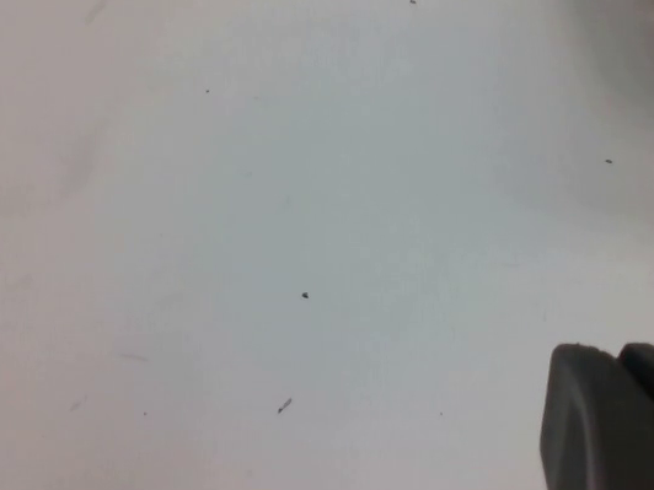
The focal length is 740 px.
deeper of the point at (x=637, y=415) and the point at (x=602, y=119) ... point at (x=602, y=119)
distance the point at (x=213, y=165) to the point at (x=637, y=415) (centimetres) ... 28.1
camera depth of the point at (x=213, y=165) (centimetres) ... 34.6
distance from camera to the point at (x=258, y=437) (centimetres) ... 24.1
